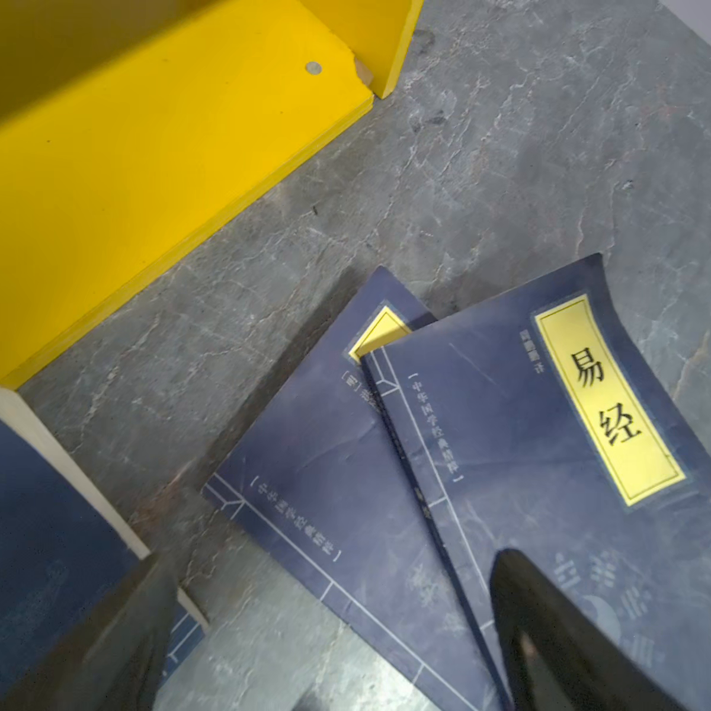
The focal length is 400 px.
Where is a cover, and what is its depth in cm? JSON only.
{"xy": [558, 463], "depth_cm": 17.8}
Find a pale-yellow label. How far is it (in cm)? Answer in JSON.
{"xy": [637, 457], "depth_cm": 18.0}
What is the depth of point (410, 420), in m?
0.183
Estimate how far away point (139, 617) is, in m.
0.079
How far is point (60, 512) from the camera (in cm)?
15.7
